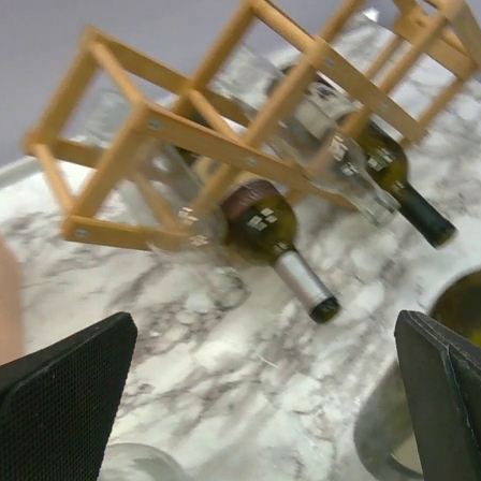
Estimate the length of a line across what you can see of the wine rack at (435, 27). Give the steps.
Physical size ≈ 46.2 cm
Edges: (29, 154), (469, 78)
Apparent size = √((469 - 29)² + (154 - 78)²) = 447 px
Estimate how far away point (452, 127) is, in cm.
68.9
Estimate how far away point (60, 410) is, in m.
0.099
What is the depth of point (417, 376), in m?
0.130
